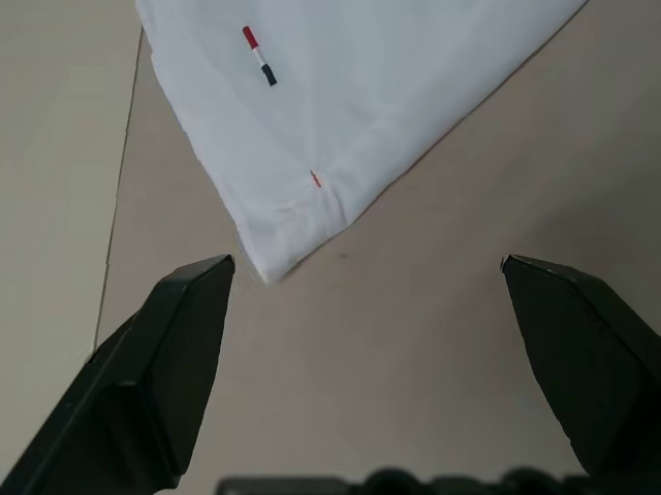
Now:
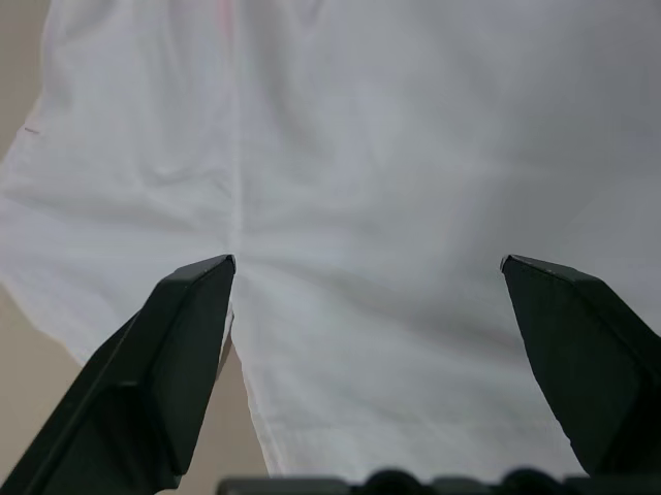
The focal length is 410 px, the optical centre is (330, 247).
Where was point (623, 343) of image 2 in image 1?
on the gripper
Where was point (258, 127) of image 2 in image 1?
out of view
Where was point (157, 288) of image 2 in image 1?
on the gripper
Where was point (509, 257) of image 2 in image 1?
on the gripper
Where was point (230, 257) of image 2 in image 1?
on the gripper
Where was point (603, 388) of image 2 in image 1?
on the gripper
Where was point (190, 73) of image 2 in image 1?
out of view
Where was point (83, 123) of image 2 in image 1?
out of view
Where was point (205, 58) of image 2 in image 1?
out of view
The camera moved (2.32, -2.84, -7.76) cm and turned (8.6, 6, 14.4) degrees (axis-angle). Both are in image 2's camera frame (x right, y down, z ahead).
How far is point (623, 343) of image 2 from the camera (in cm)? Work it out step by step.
Same point in image 1: it moves with the camera, so can't triangulate
Depth ≈ 6.3 cm
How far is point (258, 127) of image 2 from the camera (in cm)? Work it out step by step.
Same point in image 1: out of view, so can't triangulate
Depth ≈ 25.1 cm
